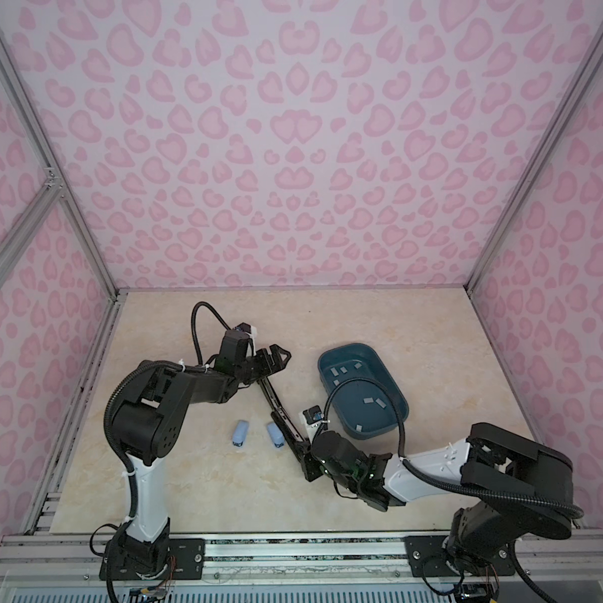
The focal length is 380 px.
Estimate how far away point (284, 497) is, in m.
0.828
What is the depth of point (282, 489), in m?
0.836
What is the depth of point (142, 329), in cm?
114.1
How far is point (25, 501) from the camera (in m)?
0.859
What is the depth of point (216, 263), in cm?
119.1
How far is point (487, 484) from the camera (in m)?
0.453
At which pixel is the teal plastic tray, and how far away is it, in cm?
(361, 406), 96.0 cm
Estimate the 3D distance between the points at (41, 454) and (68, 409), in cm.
13.0
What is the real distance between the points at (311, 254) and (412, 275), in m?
0.347
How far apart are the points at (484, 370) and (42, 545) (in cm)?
113.9
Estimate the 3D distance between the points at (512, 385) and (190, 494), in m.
0.903
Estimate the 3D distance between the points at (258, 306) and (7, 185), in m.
0.694
